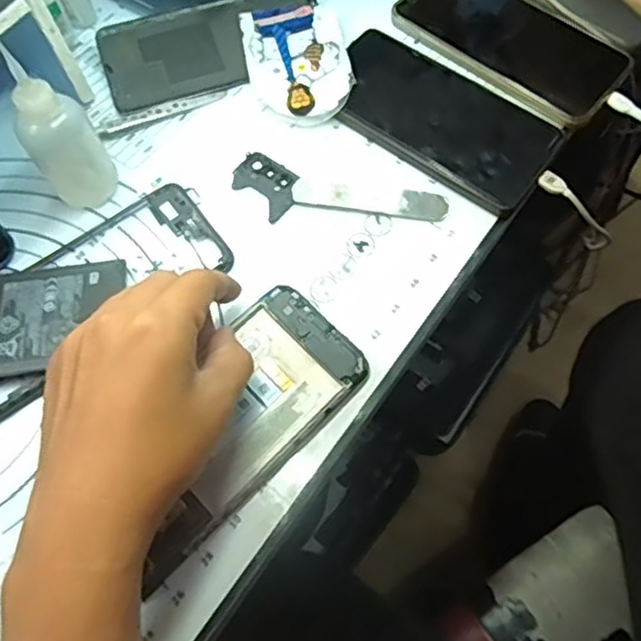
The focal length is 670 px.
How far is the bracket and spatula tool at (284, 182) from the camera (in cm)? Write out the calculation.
Edge pixels: (233, 172), (443, 220)
True size across the line of sight ≈ 13.4 cm
Apparent size = √((443 − 233)² + (220 − 172)²) = 215 px
Distance from the camera = focal length × true size ÷ apparent size = 670 × 13.4 ÷ 215 = 41.8 cm
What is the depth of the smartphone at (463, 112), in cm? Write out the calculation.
Edge pixels: (349, 52), (546, 170)
True size across the line of sight ≈ 15.0 cm
Apparent size = √((546 − 349)² + (170 − 52)²) = 230 px
Distance from the camera = focal length × true size ÷ apparent size = 670 × 15.0 ÷ 230 = 43.7 cm
